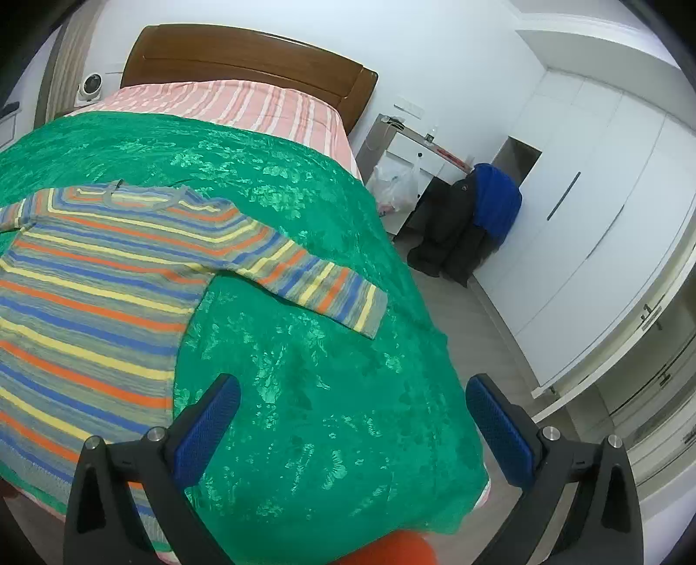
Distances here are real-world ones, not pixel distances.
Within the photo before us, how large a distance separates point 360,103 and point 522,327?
2012mm

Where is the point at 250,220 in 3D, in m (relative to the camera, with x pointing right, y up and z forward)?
(-0.179, 0.139, 0.440)

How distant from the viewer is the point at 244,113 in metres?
1.060

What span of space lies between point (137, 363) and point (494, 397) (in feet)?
0.910

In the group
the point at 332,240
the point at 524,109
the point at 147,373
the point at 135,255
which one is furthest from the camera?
the point at 524,109

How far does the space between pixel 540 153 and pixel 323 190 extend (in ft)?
7.223

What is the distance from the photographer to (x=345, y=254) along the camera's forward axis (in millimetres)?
497

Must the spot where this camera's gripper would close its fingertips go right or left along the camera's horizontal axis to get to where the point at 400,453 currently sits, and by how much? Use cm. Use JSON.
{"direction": "right", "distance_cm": 5.2}

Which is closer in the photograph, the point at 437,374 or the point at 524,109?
the point at 437,374

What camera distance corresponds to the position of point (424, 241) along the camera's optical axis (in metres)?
1.970

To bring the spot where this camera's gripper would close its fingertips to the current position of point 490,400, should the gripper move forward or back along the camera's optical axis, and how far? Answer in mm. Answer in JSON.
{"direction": "back", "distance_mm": 46}

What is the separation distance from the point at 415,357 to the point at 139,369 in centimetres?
33.7

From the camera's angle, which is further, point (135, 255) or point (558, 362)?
point (558, 362)

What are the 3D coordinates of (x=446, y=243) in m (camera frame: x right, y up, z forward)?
(0.713, 0.411, 1.889)

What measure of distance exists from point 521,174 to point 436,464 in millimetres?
2566

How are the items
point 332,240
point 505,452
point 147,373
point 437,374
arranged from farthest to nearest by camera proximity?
point 332,240 → point 437,374 → point 147,373 → point 505,452

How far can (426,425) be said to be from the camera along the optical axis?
0.922ft

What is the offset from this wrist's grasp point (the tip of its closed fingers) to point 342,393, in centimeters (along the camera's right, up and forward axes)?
(-1.0, -7.1, 15.9)

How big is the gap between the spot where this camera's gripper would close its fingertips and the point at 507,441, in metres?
0.080

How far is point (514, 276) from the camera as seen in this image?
1838mm

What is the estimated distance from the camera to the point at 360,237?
0.583 m

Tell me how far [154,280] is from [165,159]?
0.447 meters

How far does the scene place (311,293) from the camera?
377 millimetres

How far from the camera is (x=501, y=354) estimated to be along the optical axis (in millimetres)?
1676

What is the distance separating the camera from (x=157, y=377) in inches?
7.61

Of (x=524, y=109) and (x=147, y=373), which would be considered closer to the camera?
(x=147, y=373)

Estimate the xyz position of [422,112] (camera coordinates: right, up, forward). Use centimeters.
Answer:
(57.4, 150.2, 173.1)
